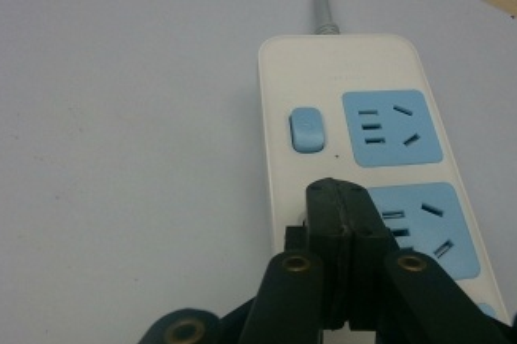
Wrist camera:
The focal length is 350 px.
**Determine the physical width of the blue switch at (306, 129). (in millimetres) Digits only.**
12

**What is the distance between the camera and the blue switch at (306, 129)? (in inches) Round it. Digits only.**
5

